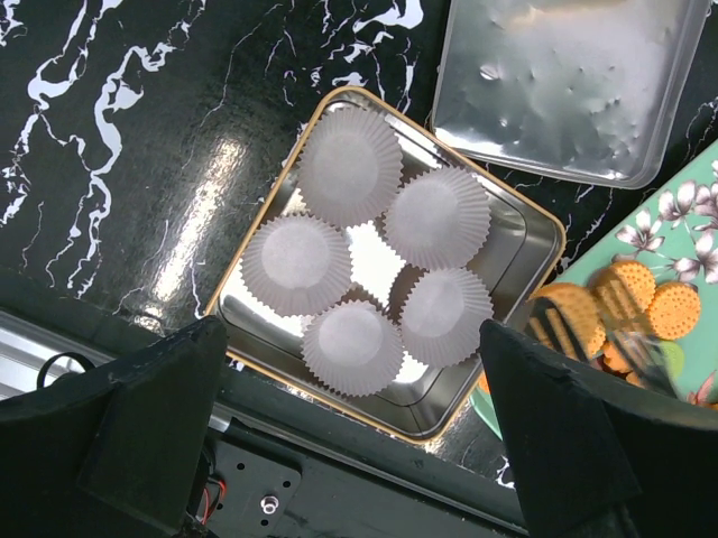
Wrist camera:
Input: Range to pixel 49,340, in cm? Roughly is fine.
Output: 32 centimetres
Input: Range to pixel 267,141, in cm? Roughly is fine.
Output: 30 centimetres
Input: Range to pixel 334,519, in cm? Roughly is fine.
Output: 37 centimetres
